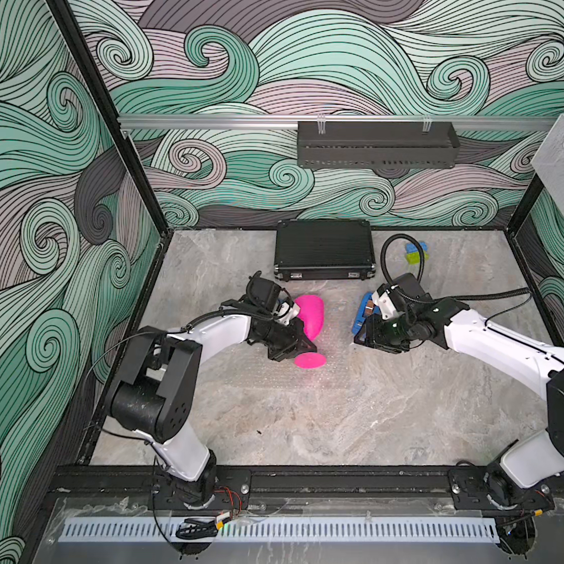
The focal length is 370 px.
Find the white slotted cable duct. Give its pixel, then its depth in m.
(236, 530), 0.711 m
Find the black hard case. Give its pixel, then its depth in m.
(298, 255), 1.107 m
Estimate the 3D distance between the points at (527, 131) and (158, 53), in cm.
97.4
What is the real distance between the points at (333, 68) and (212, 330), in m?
0.683
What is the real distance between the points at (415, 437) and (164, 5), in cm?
108.9
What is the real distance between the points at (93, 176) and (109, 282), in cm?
27.6
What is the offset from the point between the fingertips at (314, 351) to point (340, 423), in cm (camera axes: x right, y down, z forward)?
6.0, 15.2, -4.8
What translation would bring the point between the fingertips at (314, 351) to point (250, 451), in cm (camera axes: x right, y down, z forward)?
-13.8, 19.6, -8.5
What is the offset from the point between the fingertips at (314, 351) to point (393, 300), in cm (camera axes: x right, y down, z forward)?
15.8, -14.4, -17.2
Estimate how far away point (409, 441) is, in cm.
81.1
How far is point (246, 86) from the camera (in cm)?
92.1
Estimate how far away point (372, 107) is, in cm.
96.6
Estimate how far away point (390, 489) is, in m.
0.761
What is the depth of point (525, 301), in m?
0.576
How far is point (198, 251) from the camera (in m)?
1.183
